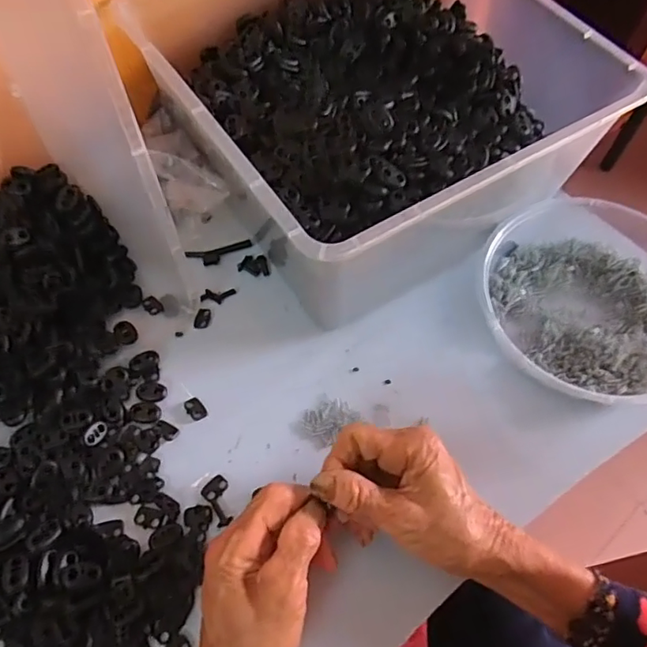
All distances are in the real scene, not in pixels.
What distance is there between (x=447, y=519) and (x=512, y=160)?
22.4cm

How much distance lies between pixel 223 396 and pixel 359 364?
0.357ft

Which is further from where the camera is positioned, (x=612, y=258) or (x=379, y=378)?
(x=612, y=258)

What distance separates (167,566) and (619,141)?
1.673 m

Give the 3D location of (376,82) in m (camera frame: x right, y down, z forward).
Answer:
(0.045, -0.203, 0.458)

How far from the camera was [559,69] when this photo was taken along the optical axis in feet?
1.433

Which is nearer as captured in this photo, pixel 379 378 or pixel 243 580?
pixel 243 580

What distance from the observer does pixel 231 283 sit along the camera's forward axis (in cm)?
46.1

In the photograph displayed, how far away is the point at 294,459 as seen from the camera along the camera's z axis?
0.385 m

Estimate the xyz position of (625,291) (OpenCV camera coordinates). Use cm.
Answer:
(25.8, -2.7, 45.0)

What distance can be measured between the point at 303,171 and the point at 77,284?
0.645 ft

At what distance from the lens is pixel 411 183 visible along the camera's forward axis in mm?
376

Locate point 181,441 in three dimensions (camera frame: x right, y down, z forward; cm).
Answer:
(-10.2, 8.5, 38.8)

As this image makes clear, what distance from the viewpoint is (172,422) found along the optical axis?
15.54 inches

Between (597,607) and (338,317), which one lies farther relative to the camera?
(338,317)

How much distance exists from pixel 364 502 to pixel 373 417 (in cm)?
10.2

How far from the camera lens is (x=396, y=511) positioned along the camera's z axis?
303mm

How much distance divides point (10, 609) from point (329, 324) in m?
0.281

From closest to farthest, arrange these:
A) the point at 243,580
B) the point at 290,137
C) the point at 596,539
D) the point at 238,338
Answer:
the point at 243,580, the point at 290,137, the point at 238,338, the point at 596,539

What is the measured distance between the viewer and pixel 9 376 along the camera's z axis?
1.270ft

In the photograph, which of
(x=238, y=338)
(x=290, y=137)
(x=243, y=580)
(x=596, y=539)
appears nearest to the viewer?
(x=243, y=580)

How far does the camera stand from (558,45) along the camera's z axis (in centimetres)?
43.1

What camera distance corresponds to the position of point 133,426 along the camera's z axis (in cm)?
38.9
